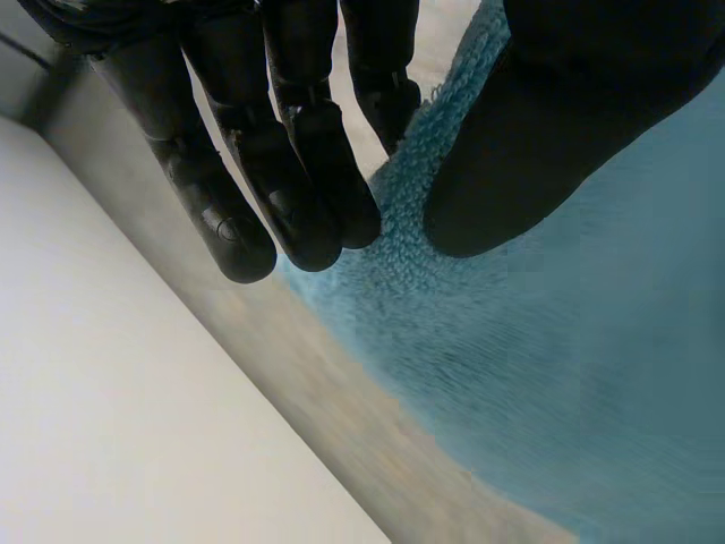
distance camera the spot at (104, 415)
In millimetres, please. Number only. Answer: 437
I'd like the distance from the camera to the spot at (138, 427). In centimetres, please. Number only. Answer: 46
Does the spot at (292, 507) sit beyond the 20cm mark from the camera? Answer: Yes
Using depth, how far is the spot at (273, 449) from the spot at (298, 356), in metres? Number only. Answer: 0.13
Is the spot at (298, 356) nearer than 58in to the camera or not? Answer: Yes
